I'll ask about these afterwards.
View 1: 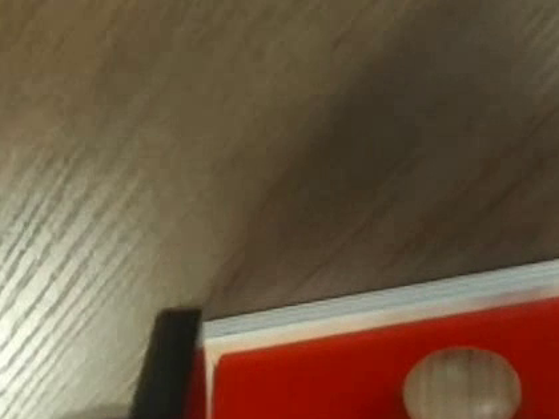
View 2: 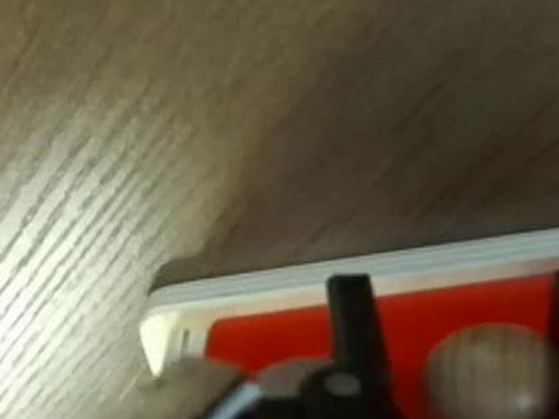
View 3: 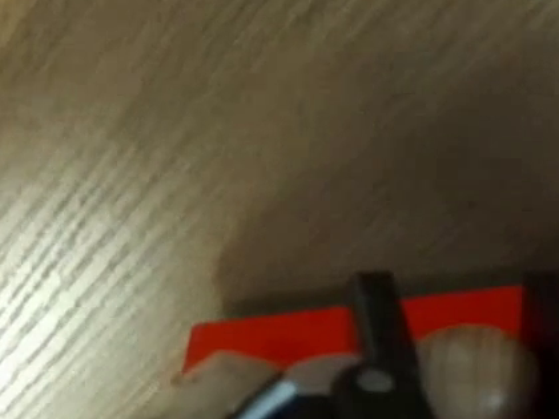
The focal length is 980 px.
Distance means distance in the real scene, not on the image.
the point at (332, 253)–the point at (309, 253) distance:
0.2 in
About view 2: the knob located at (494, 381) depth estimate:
6.2 in
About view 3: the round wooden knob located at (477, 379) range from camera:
5.0 in
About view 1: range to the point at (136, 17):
8.6 in
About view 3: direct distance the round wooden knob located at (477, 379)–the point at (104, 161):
4.4 in
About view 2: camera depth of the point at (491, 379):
6.2 in
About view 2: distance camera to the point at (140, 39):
7.6 in
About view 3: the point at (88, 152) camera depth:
8.3 in
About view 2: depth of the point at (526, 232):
8.3 in
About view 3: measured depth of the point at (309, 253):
8.6 in
